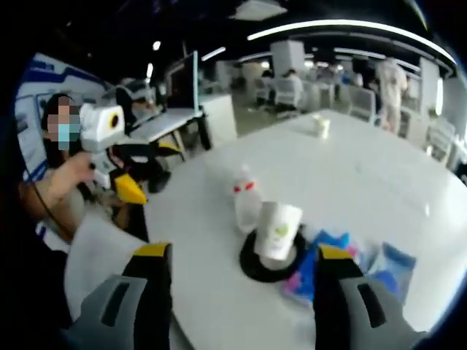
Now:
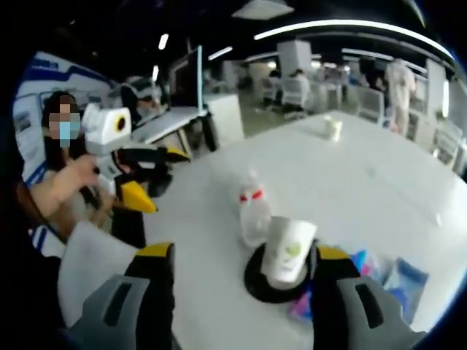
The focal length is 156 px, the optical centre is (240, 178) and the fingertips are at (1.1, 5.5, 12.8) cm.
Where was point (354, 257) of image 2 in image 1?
[339, 241]
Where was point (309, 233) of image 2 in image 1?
[296, 216]
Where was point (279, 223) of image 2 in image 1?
[268, 208]
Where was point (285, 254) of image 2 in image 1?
[274, 234]
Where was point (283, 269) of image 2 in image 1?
[273, 248]
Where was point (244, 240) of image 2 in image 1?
[239, 228]
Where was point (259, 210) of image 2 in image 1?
[252, 200]
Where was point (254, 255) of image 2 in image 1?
[247, 239]
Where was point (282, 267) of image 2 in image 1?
[272, 246]
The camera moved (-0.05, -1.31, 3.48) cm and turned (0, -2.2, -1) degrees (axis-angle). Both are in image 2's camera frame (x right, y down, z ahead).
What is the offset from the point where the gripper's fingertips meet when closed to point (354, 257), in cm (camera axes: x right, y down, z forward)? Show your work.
Match in image 1: (339, 241)
Lens distortion: too large to triangulate
Depth by eye ≈ 16.1 cm
Right of the camera ≈ 17.1 cm
Down from the camera ≈ 11.9 cm
Offset = (right, down, depth) - fingertips = (17.1, 11.9, 16.1) - (1.1, 5.5, 12.8) = (16.0, 6.4, 3.3) cm
Would closing now pinch that exact spot? no
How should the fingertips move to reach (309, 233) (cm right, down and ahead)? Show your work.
Match in image 1: (296, 216)
Lens distortion: too large to triangulate
Depth by eye ≈ 17.4 cm
Right of the camera ≈ 8.8 cm
Down from the camera ≈ 7.1 cm
Offset = (right, down, depth) - fingertips = (8.8, 7.1, 17.4) - (1.1, 5.5, 12.8) = (7.7, 1.6, 4.6) cm
Would closing now pinch that exact spot? no
